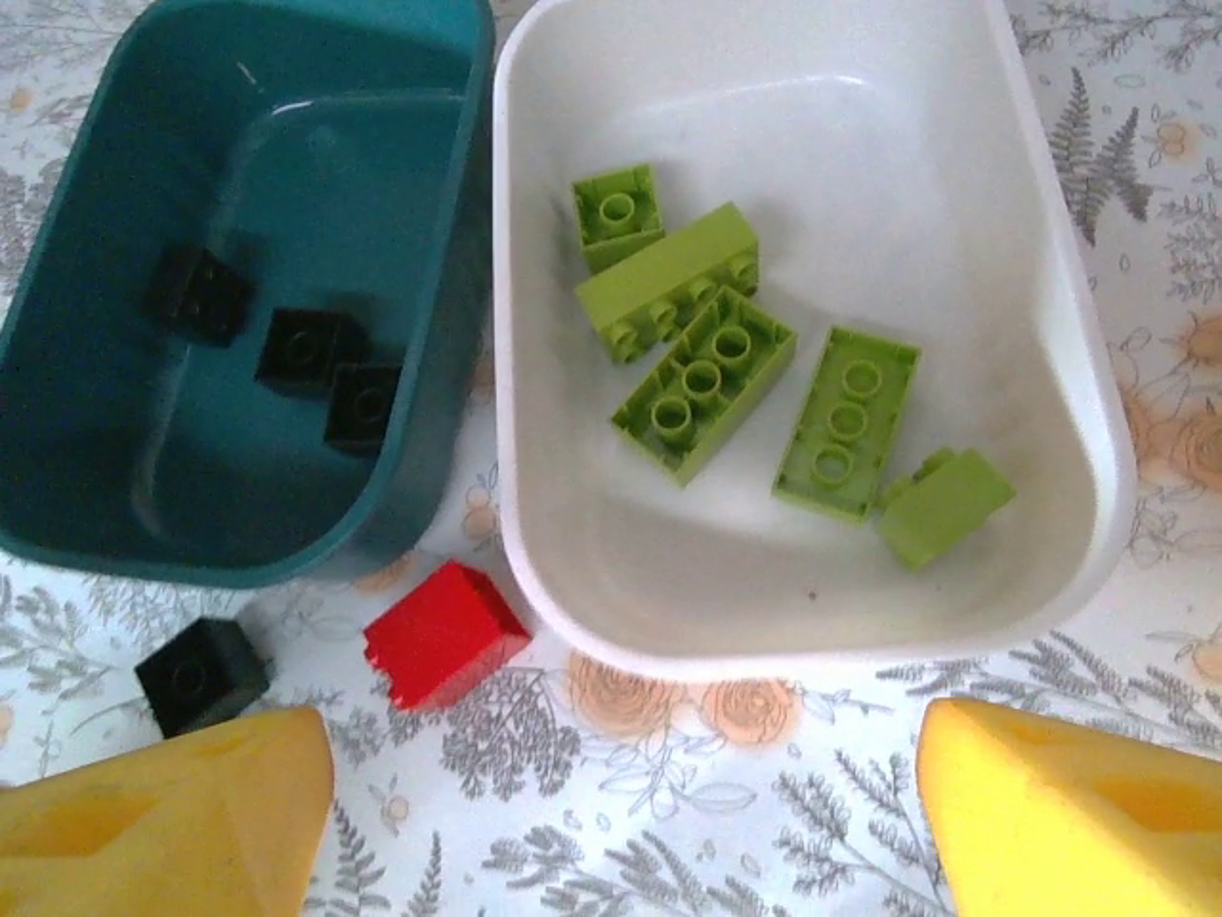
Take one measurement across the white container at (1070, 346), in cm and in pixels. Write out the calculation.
Physical span ≈ 16.5 cm
Opposite edges: (495, 341), (1102, 341)
Span in pixels = 1102 − 495 = 607 px
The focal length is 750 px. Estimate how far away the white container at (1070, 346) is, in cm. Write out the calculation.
Distance = focal length × physical span / span in pixels = 750 × 16.5 / 607 = 20.4 cm
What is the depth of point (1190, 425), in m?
0.242
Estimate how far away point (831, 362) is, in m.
0.258
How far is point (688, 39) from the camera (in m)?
0.284
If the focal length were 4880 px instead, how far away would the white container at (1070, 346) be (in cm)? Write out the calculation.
Distance = focal length × physical span / span in pixels = 4880 × 16.5 / 607 = 132.7 cm
